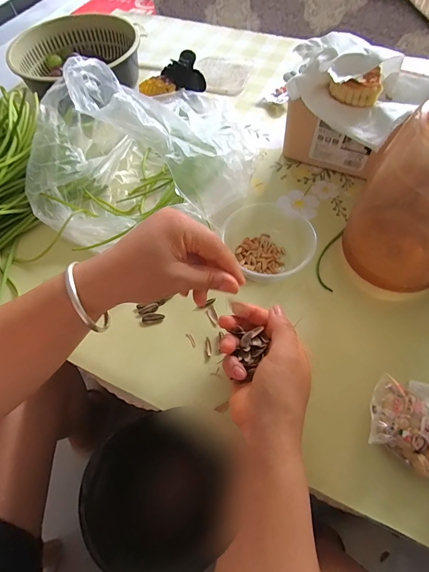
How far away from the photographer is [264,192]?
0.477 m

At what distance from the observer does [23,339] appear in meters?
0.275

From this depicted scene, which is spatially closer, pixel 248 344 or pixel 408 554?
pixel 248 344

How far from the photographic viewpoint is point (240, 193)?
0.417m

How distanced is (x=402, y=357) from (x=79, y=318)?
1.068 feet

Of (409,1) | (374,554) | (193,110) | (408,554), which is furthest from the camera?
(408,554)

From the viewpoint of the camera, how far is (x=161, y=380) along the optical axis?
0.347 m

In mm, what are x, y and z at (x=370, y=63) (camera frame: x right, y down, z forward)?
(184, -263, 382)

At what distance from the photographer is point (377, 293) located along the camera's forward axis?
1.255ft

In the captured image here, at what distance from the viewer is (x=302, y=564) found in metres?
0.210

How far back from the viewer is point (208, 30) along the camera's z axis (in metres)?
0.728

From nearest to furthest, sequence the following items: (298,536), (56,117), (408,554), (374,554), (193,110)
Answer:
(298,536) → (56,117) → (193,110) → (374,554) → (408,554)

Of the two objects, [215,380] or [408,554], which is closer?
[215,380]

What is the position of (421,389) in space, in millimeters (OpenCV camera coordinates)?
(203, 102, 318)

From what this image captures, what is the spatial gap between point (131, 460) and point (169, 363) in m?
0.273

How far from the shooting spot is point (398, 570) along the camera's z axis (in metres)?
1.108

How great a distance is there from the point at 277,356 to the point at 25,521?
38.8 centimetres

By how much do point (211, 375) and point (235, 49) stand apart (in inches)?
26.74

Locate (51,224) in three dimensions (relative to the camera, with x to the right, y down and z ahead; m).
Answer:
(-0.214, -0.082, 0.426)

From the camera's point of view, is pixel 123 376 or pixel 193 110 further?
pixel 193 110

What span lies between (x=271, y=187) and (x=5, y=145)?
374 mm

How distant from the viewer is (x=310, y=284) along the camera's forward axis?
393 millimetres

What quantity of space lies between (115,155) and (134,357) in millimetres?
307
